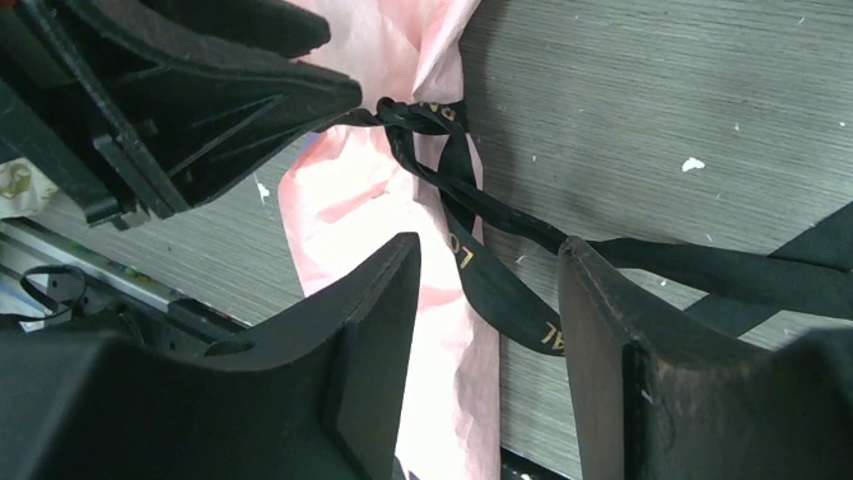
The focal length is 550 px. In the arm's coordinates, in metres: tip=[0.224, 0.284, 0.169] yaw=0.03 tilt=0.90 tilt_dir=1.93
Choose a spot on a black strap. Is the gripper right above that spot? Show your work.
Black strap: pixel (786, 282)
Where the gripper would land: (603, 204)
Offset right in the image ≈ 0.087 m
Offset up in the image ≈ -0.035 m
Image right, in the arm's axes = (cos(yaw), sin(yaw)) = (cos(0.03), sin(0.03)) = (1.000, 0.030)
Image up, in the arm's axes = (-sin(yaw), cos(yaw)) = (-0.030, 1.000)
Move = offset right × image right + offset up × image up = 0.087 × (1.000, 0.030) + (-0.035) × (-0.030, 1.000) = (0.088, -0.032) m
Goal = tip + move = (0.224, 0.284) + (0.088, -0.032) = (0.312, 0.252) m
Length of the move = √(0.088² + (-0.032)²) = 0.094 m
Lined up (within 0.02 m)? 0.094 ≥ 0.02, so no
